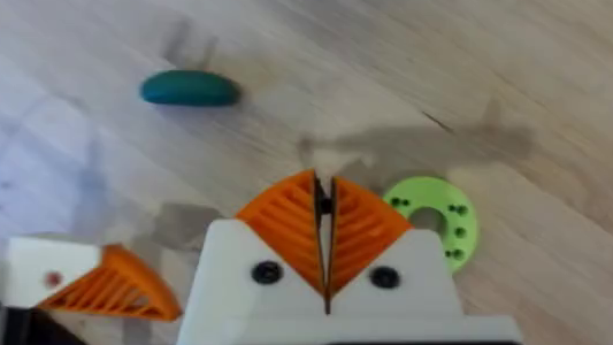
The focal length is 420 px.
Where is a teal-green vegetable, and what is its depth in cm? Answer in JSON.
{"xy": [188, 87], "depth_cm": 37.1}
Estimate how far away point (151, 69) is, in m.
0.407
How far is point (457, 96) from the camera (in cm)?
38.7
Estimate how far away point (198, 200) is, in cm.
40.6
